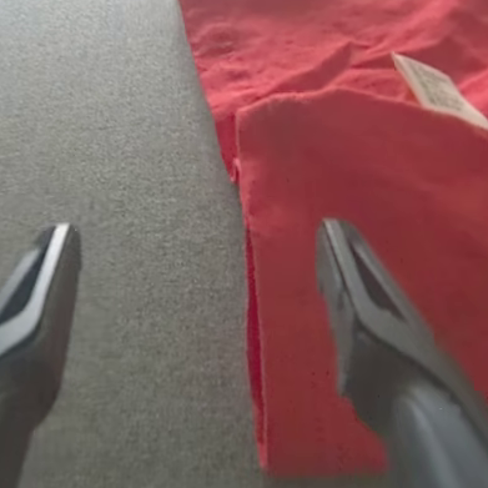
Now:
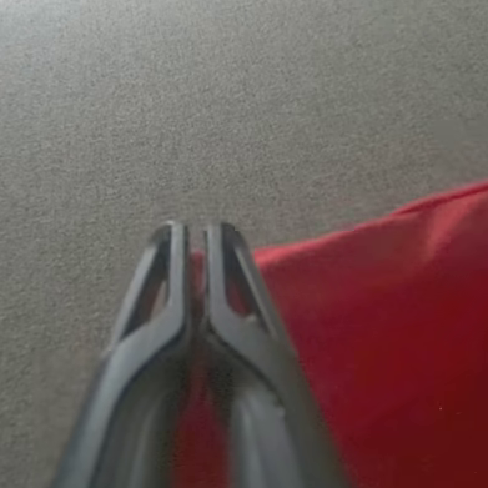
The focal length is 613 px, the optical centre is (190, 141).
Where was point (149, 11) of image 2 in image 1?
out of view
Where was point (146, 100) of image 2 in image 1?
out of view
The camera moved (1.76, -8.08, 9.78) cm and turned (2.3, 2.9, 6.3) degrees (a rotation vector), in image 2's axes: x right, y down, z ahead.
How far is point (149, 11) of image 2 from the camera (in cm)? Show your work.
Match in image 1: out of view, so can't triangulate
Depth by eye ≈ 27.0 cm
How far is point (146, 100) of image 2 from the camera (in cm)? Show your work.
Match in image 1: out of view, so can't triangulate
Depth by eye ≈ 22.0 cm
